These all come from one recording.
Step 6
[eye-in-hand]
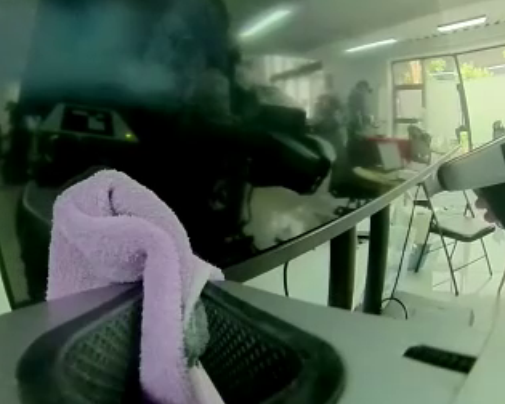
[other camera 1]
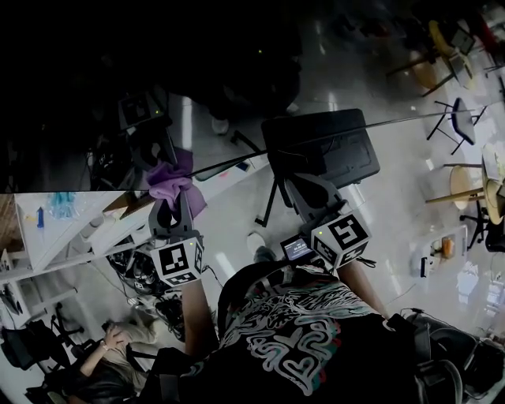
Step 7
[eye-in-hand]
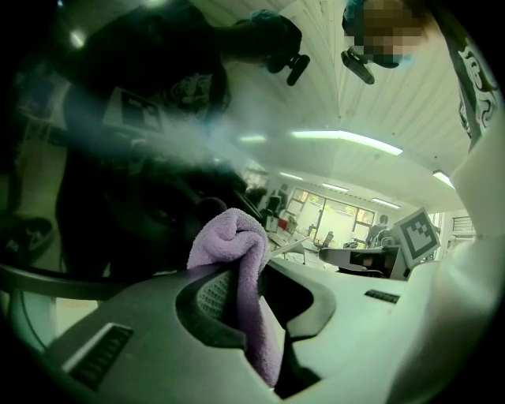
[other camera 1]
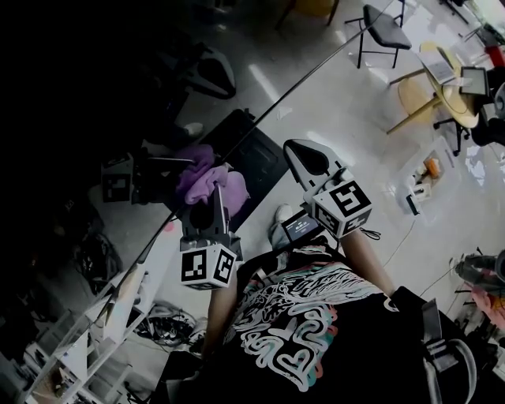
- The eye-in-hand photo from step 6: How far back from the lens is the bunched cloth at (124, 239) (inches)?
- Roughly 3.1 in
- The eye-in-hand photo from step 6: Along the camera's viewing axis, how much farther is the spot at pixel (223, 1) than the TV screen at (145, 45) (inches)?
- Roughly 0.8 in
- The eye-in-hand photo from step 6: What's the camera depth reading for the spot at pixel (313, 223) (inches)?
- Roughly 8.2 in
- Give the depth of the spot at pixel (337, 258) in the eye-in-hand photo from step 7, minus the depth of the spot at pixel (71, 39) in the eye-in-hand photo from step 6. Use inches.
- 4.7 in
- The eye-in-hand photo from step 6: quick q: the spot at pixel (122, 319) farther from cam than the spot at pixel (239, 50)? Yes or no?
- No
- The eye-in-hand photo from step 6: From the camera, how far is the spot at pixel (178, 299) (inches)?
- Roughly 3.2 in
